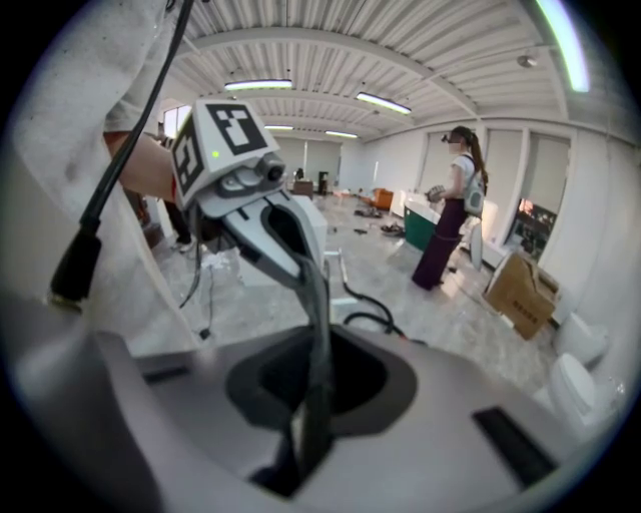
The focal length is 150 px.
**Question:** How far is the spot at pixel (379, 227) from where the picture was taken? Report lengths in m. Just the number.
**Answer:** 3.07

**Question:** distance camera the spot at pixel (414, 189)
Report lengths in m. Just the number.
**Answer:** 3.81

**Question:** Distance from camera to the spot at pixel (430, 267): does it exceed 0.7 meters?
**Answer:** Yes

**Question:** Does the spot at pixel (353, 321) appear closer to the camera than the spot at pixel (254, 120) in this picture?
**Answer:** No

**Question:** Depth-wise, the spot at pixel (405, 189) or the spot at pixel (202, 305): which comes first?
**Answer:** spot at pixel (202, 305)

